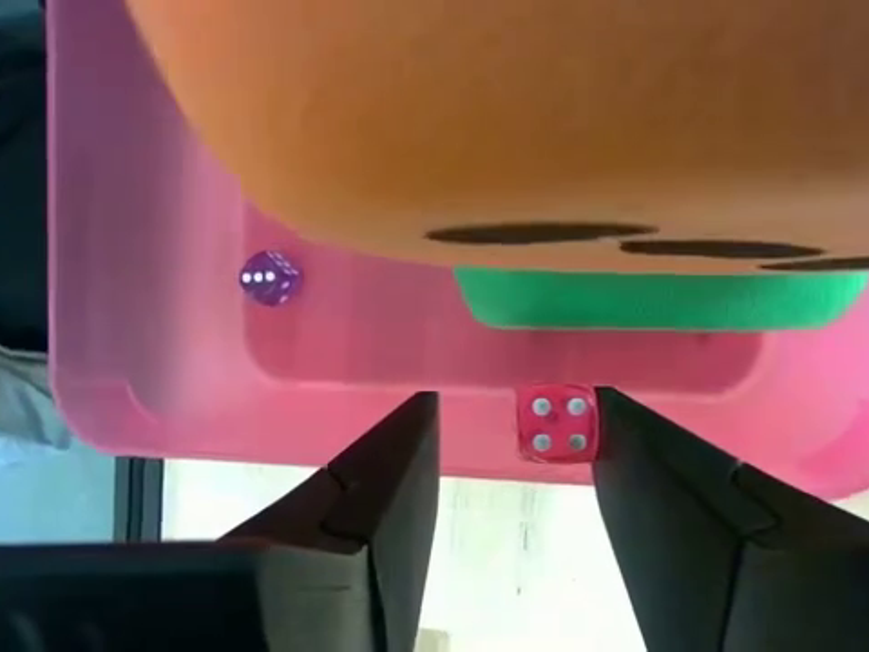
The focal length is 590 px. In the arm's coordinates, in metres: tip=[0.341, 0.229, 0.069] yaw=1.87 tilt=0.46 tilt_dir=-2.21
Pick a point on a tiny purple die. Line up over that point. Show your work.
Tiny purple die: pixel (268, 279)
Spot straight below the gripper: (525, 424)
Error right in the picture ≈ -0.097 m
Error up in the picture ≈ 0.033 m
Picture right, in the arm's axes = (cos(yaw), sin(yaw)) = (cos(1.87), sin(1.87)) = (-0.295, 0.956)
Picture up, in the arm's axes = (-sin(yaw), cos(yaw)) = (-0.956, -0.295)
Move = error right · picture right + error up · picture up = -0.097 · (-0.295, 0.956) + 0.033 · (-0.956, -0.295) = (-0.003, -0.102) m
New position = tip + move = (0.341, 0.229) + (-0.003, -0.102) = (0.338, 0.127) m
Distance to move = √((-0.003)² + (-0.102)²) = 0.102 m
Lined up to begin with (within 0.02 m)? 0.102 ≥ 0.02, so no
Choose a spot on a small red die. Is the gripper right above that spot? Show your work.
Small red die: pixel (558, 431)
Spot straight below the gripper: (525, 424)
Error right in the picture ≈ 0.006 m
Error up in the picture ≈ 0.000 m
Picture right, in the arm's axes = (cos(yaw), sin(yaw)) = (cos(1.87), sin(1.87)) = (-0.295, 0.956)
Picture up, in the arm's axes = (-sin(yaw), cos(yaw)) = (-0.956, -0.295)
Move = error right · picture right + error up · picture up = 0.006 · (-0.295, 0.956) + 0.000 · (-0.956, -0.295) = (-0.002, 0.006) m
New position = tip + move = (0.341, 0.229) + (-0.002, 0.006) = (0.339, 0.235) m
Distance to move = √((-0.002)² + 0.006²) = 0.006 m
Lined up (within 0.02 m)? 0.006 < 0.02, so yes
